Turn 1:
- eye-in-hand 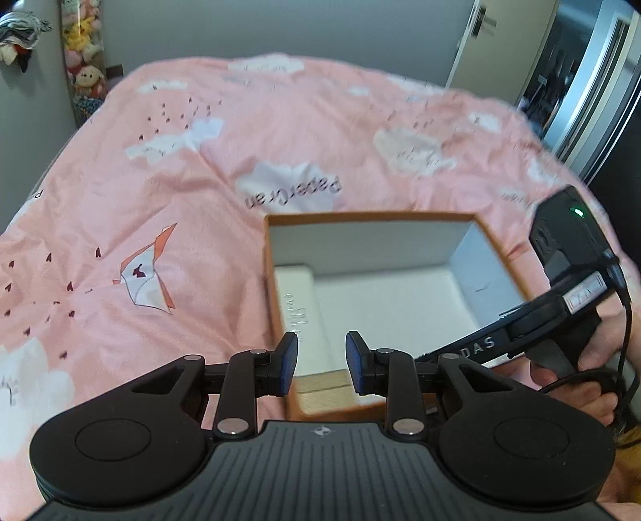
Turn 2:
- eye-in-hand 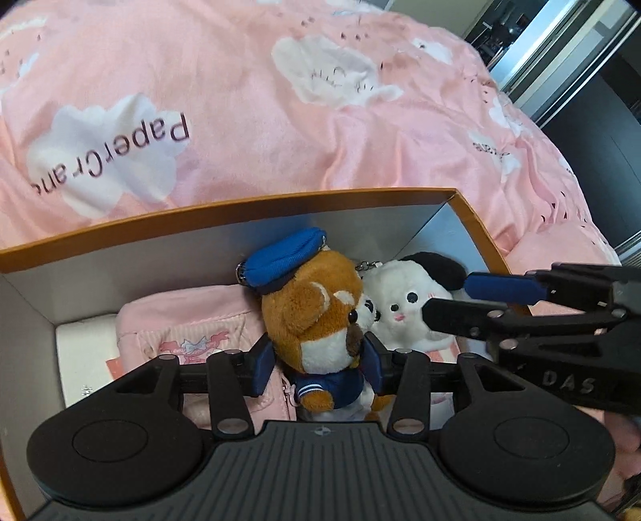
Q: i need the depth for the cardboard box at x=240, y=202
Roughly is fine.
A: 13 centimetres.
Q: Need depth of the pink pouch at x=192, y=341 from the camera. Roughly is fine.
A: 15 centimetres.
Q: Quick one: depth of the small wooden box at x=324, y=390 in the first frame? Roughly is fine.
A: 25 centimetres.
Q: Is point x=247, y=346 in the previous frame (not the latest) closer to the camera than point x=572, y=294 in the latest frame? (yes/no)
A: No.
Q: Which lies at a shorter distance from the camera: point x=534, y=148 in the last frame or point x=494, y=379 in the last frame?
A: Point x=494, y=379 in the last frame.
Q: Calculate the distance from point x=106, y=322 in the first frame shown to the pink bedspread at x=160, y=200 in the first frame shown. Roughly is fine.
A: 20 centimetres.
